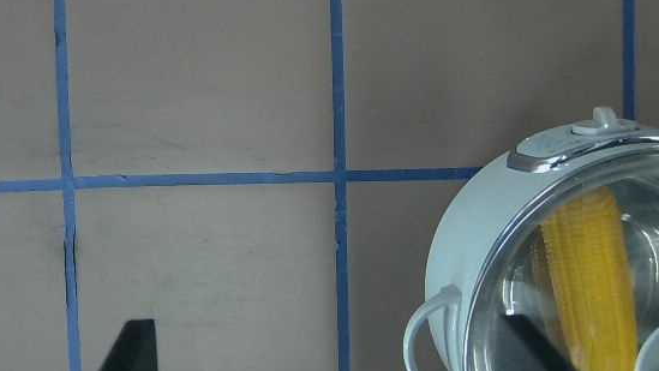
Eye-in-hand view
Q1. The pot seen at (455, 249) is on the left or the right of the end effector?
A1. Right.

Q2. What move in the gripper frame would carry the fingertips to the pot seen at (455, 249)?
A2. Right by 4.3 in / down by 1.9 in / forward by 8.6 in.

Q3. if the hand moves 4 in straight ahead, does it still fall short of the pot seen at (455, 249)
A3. Yes.

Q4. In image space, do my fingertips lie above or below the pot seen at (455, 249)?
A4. Below.

